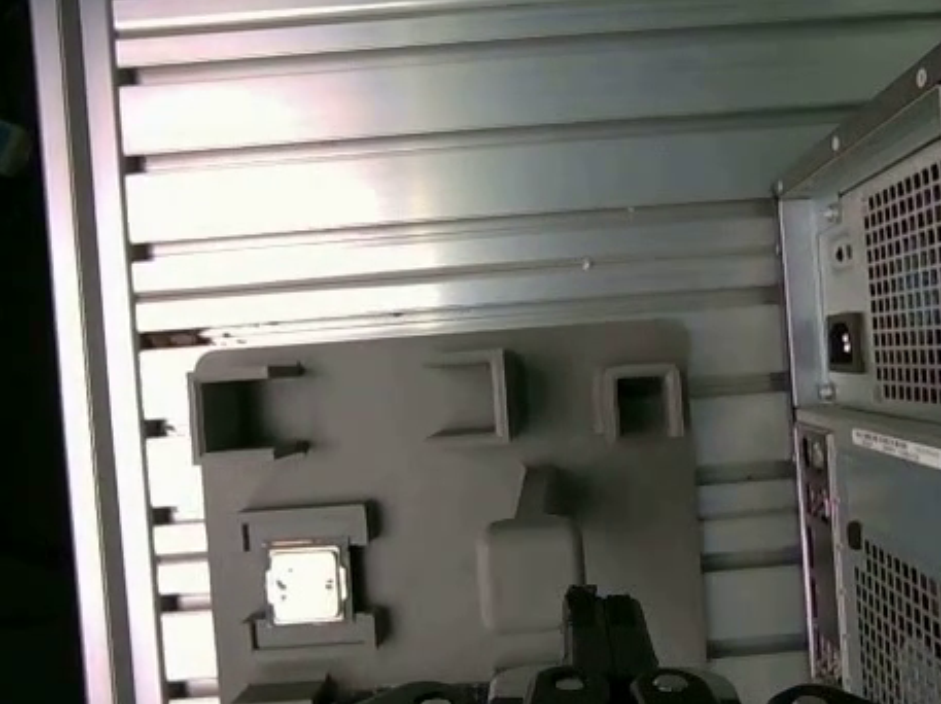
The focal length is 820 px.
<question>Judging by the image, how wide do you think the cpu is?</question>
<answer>3.5 cm</answer>
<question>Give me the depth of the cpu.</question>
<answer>34.9 cm</answer>
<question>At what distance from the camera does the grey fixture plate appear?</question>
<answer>36.2 cm</answer>
